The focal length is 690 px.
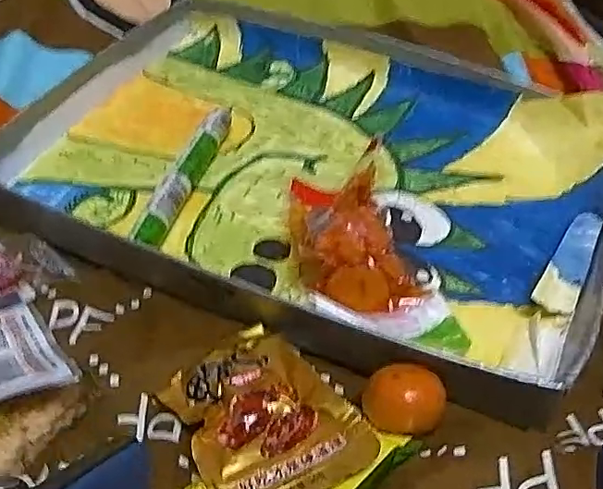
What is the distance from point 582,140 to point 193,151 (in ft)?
0.82

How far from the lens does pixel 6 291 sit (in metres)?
0.32

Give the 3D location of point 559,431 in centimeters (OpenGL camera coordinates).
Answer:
(11.3, -8.2, -28.3)

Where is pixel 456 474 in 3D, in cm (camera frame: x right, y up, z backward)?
(5.5, -8.4, -23.7)

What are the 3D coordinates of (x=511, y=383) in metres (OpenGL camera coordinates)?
(0.086, -0.057, -0.270)

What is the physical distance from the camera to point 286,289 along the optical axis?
0.35 m

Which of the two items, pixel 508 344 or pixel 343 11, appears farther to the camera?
pixel 343 11

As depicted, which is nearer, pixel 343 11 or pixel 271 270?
pixel 271 270

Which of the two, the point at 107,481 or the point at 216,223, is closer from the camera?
the point at 107,481

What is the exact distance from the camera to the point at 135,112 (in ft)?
1.53

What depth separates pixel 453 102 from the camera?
1.562ft

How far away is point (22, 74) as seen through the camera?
457 millimetres

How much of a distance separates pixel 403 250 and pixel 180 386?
14.9 cm

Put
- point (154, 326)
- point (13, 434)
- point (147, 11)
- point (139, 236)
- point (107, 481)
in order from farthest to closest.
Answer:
1. point (147, 11)
2. point (139, 236)
3. point (154, 326)
4. point (13, 434)
5. point (107, 481)

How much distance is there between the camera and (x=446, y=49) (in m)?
0.51

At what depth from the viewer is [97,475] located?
0.11m

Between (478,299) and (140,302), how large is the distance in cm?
17.1

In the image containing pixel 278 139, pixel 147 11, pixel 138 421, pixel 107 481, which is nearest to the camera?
pixel 107 481

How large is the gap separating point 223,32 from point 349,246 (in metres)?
0.28

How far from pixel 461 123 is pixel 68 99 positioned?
270mm

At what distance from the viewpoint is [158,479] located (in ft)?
0.83

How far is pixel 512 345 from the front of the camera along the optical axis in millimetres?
323

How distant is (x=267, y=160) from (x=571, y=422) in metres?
0.24
